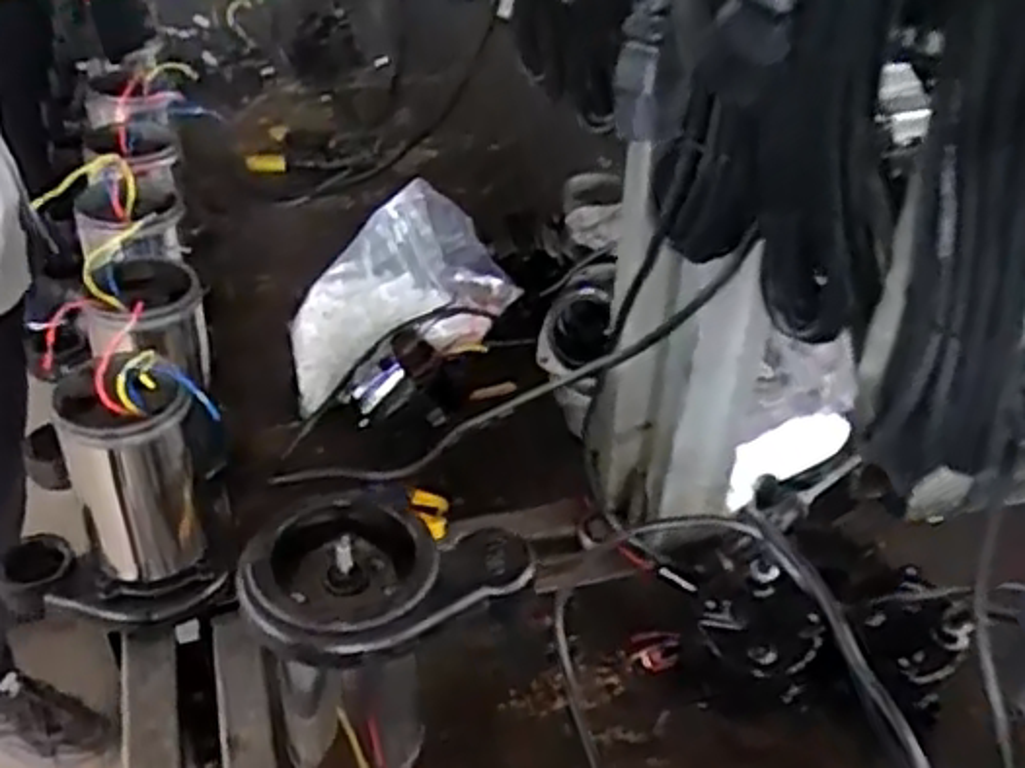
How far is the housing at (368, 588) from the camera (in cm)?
66.3
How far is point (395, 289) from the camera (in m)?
0.982
